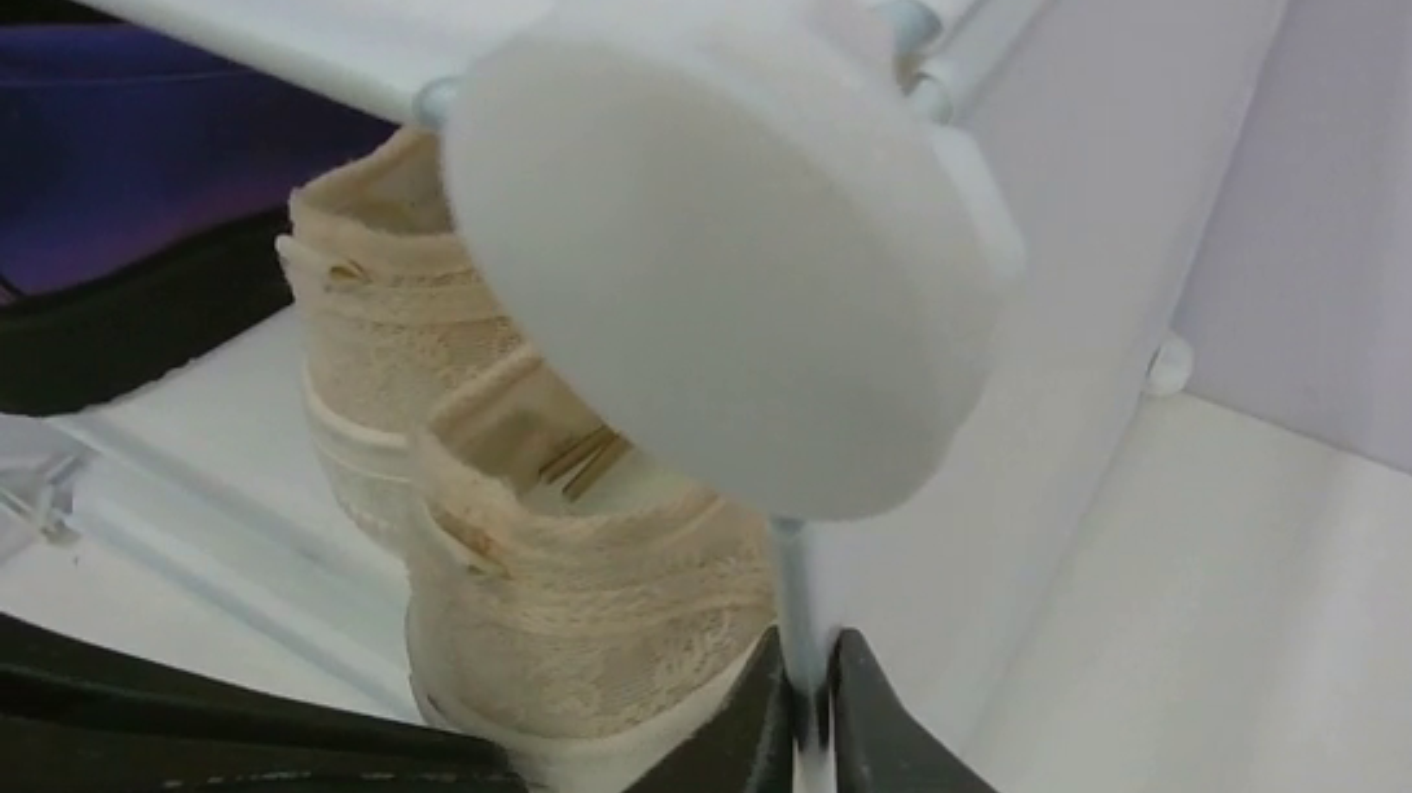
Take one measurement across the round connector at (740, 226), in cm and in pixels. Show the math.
Real size ~ 4.1 cm
Edges: (587, 9), (922, 483)
Size in the image = sqrt((922 - 587)**2 + (483 - 9)**2) = 580 px
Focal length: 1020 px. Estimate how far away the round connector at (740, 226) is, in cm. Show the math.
Depth = focal length * real size / size in the image = 1020 * 4.1 / 580 = 7.2 cm
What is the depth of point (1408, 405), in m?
0.43
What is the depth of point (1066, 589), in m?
0.42
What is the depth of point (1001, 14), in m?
0.10
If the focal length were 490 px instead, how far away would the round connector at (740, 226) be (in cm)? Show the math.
Depth = focal length * real size / size in the image = 490 * 4.1 / 580 = 3.5 cm
